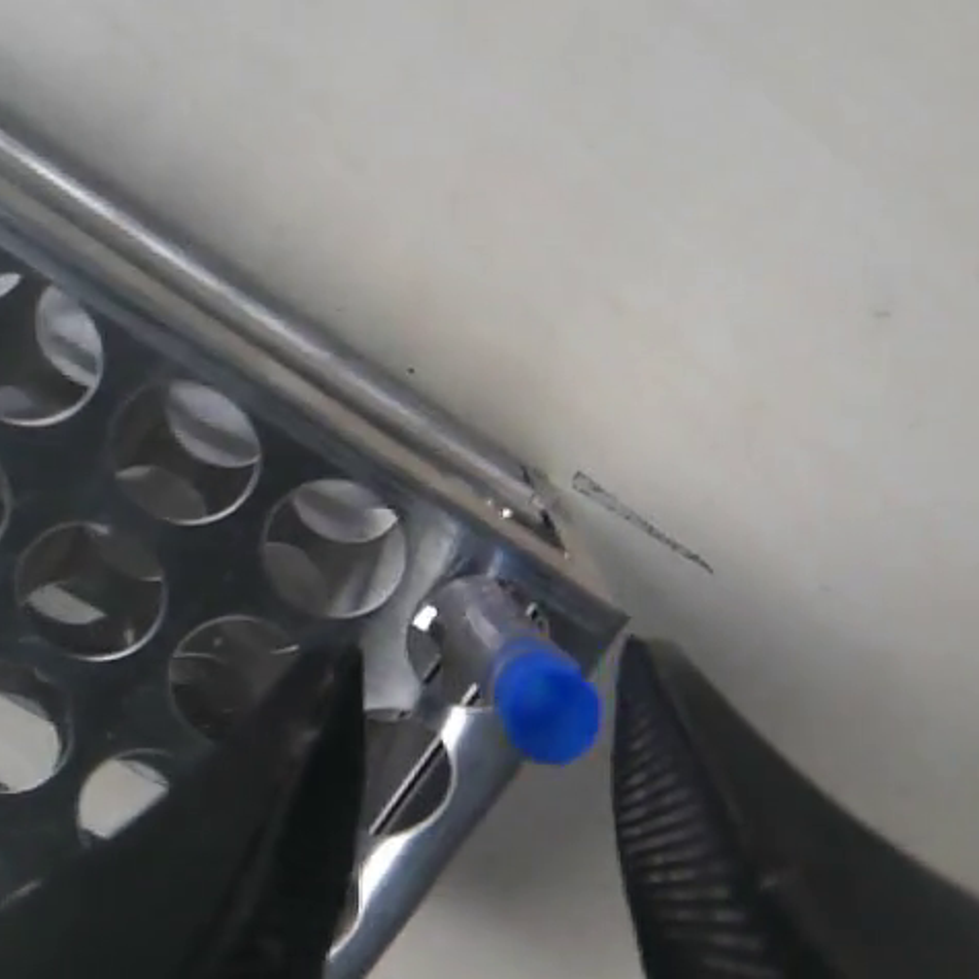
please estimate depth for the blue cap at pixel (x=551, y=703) 12.2 cm
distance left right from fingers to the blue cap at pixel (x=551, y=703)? right: 0.7 cm
